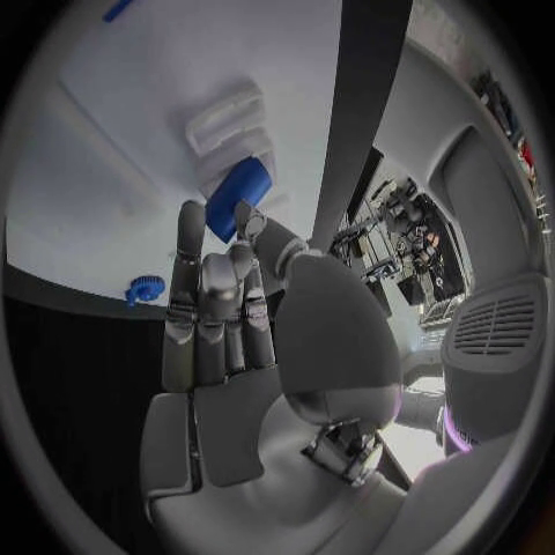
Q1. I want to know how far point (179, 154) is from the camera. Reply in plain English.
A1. 94 millimeters from the camera.

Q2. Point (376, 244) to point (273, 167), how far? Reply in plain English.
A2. Looks like 3382 millimeters.

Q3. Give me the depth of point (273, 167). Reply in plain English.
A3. Depth: 139 millimeters.

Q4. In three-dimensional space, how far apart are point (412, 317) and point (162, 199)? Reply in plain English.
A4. Roughly 4430 millimeters.

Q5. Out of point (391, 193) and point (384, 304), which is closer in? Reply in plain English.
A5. The nearer one is point (384, 304).

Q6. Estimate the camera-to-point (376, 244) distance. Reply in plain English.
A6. Depth: 2746 millimeters.

